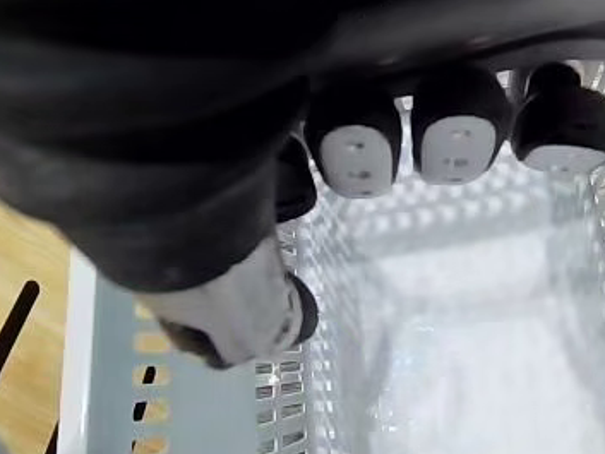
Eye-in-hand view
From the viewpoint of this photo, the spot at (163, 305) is 79 mm away.
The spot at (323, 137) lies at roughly 89 mm from the camera.
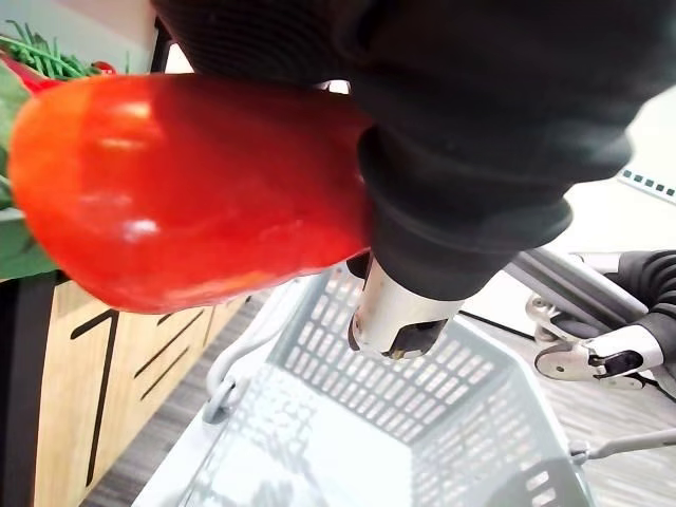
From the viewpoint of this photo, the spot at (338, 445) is 386 mm away.
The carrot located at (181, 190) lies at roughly 66 mm from the camera.
